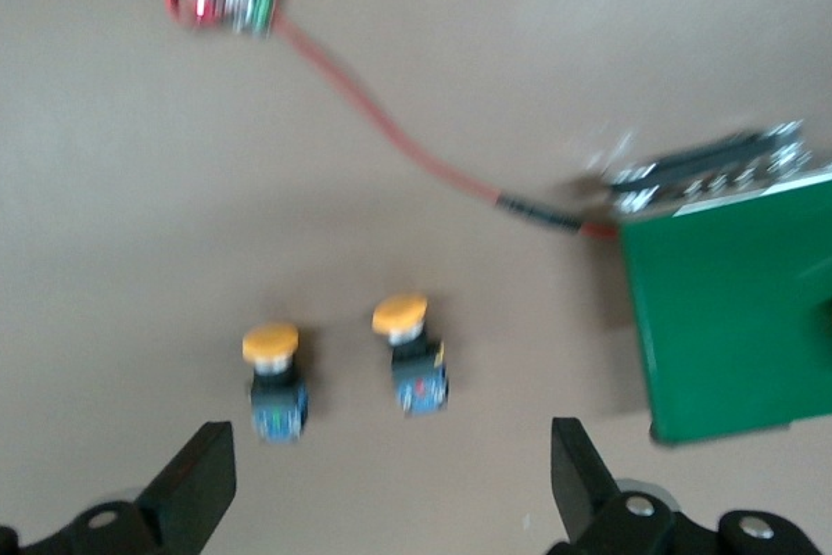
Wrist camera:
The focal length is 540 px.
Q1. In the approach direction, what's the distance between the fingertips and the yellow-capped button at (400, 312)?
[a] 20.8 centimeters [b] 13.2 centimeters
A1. [a]

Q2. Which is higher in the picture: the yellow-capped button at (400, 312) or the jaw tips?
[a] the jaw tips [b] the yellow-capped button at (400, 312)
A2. [b]

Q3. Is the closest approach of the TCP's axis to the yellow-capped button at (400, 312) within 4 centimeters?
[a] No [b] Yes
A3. [b]

